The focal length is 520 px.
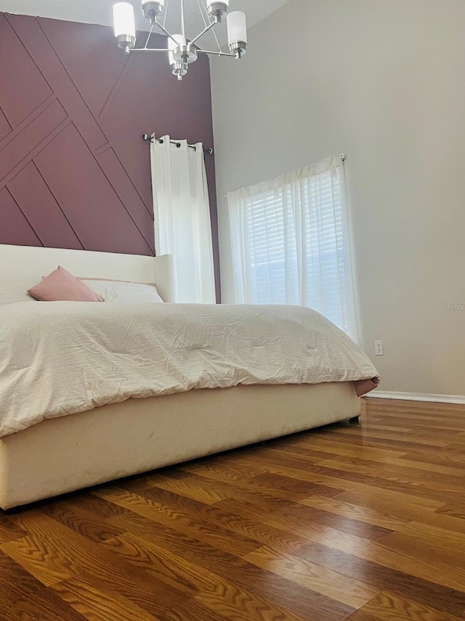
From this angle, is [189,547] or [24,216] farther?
[24,216]

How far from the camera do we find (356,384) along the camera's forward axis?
2.65m

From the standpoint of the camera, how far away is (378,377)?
105 inches

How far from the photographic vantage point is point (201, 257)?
462cm

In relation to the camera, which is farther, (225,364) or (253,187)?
(253,187)

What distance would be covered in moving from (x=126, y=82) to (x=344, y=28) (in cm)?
184

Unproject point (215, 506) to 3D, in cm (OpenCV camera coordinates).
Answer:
(-5, 57, 150)

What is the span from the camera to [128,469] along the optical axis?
5.91 ft

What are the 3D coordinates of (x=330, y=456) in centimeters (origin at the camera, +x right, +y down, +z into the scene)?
(38, 57, 202)

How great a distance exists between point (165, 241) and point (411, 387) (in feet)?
7.66

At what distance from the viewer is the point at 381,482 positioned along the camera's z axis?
1652mm

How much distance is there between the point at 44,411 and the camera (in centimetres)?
154

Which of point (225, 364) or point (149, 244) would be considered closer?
point (225, 364)

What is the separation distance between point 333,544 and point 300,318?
143 centimetres

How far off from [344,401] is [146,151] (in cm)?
293

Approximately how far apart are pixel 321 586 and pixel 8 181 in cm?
353

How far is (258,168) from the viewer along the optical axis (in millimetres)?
4498

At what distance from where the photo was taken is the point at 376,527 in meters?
1.30

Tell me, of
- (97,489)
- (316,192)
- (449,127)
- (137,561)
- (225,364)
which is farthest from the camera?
(316,192)

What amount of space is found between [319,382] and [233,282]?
2.40 meters

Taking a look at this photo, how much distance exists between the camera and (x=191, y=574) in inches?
42.7

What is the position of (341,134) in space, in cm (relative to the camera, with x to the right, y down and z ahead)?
(81, -131, 384)

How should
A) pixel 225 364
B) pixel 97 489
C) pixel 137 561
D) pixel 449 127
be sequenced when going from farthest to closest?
1. pixel 449 127
2. pixel 225 364
3. pixel 97 489
4. pixel 137 561
